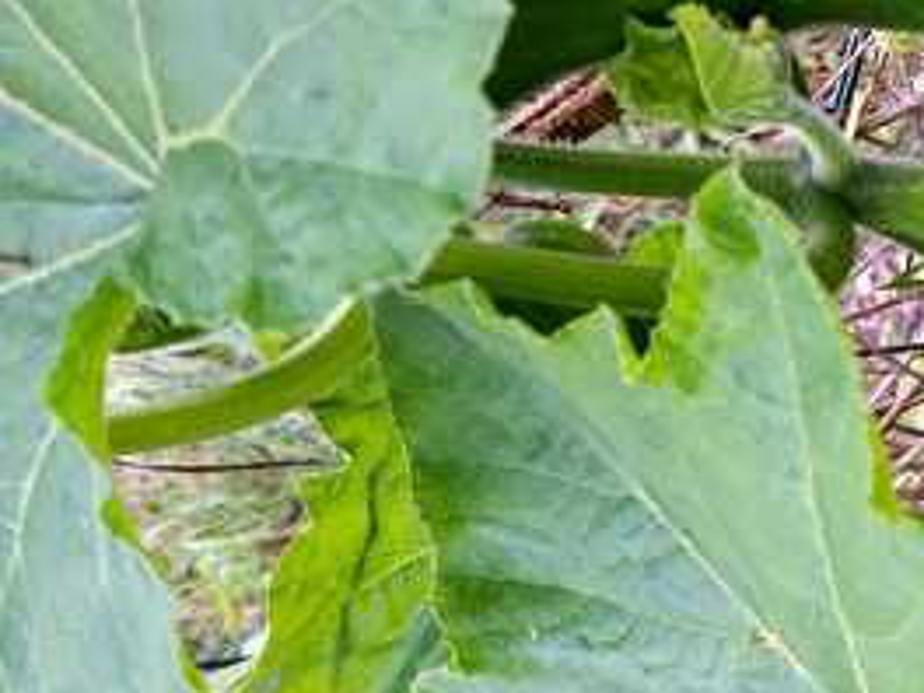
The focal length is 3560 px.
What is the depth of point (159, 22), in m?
0.857
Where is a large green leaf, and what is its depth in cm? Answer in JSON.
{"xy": [348, 582], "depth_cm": 111.0}
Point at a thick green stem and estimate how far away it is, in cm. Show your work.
Pixel: (355, 337)
Edge pixels: (110, 442), (656, 267)
Span in pixels = √((656 - 110)² + (442 - 267)²) = 573 px
True span ≈ 15.8 cm
Distance from the camera = focal length · true span / span in pixels = 3560 · 15.8 / 573 = 98.2 cm
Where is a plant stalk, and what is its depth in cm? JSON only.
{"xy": [764, 176], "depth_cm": 103.3}
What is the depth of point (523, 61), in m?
0.992
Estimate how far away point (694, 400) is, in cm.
87.0
